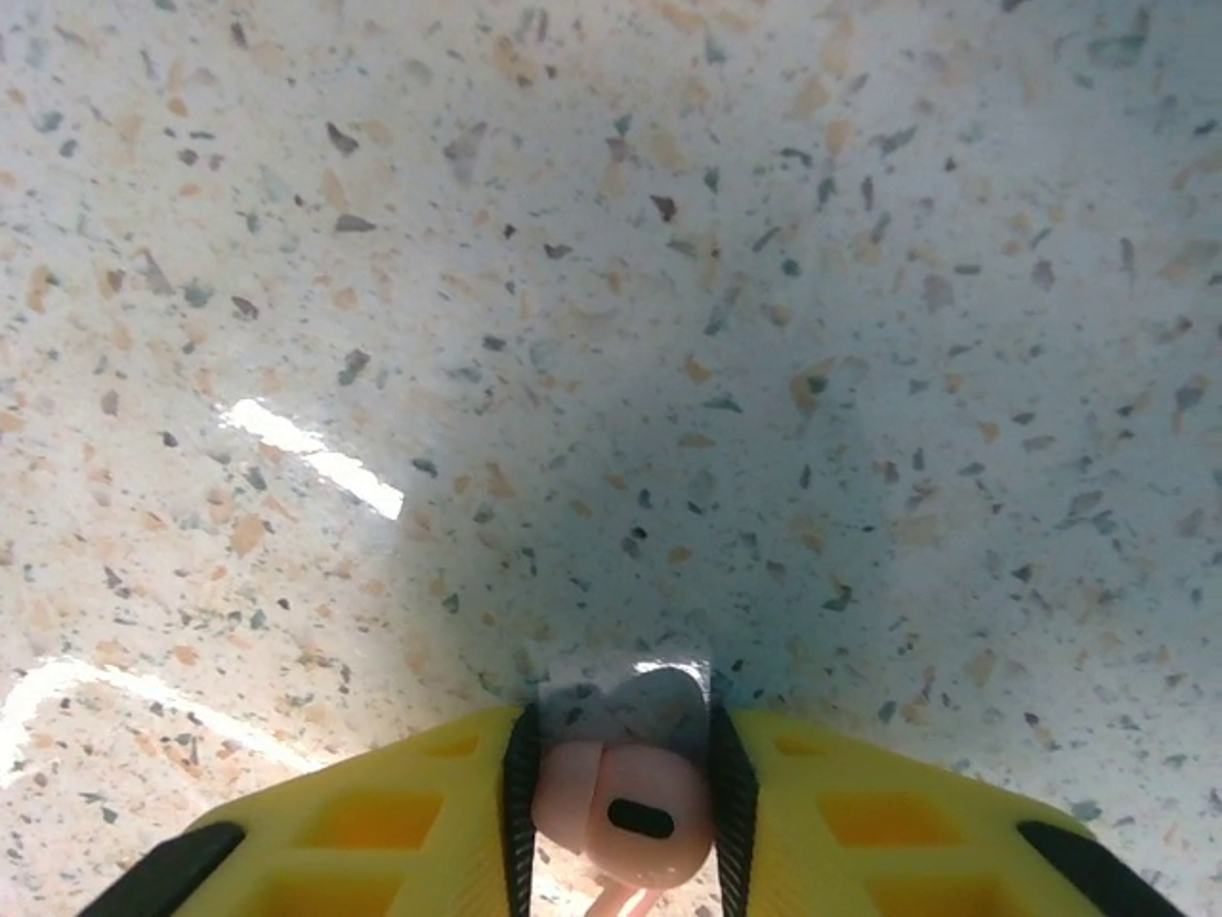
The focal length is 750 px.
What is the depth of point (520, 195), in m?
0.071
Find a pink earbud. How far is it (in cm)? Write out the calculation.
Location: (625, 807)
Edges: (539, 829), (711, 829)
Size in pixels = 711 - 539 = 172 px
Real size ≈ 2.0 cm
Distance = focal length * real size / size in pixels = 750 * 2.0 / 172 = 8.7 cm
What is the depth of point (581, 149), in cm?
6.9
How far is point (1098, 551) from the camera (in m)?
0.081
